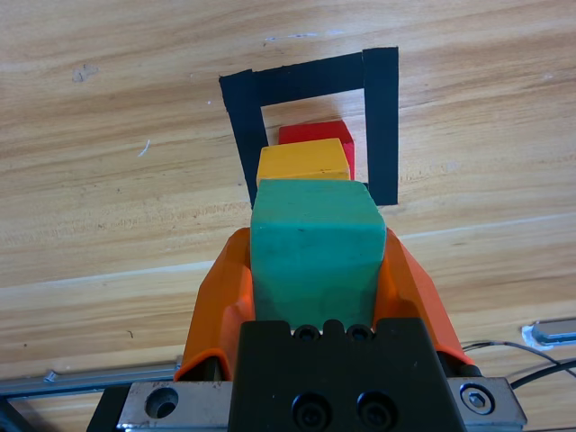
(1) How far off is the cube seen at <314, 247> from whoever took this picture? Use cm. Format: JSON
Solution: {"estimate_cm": 10.9}
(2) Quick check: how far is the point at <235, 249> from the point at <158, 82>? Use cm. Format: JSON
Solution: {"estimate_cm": 13.5}
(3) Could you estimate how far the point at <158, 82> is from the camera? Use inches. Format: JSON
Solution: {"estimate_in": 8.1}
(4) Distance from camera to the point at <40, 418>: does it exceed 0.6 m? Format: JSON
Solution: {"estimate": false}
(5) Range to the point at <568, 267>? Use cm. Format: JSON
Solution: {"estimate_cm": 27.9}
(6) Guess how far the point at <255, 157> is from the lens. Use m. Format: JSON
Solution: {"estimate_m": 0.230}
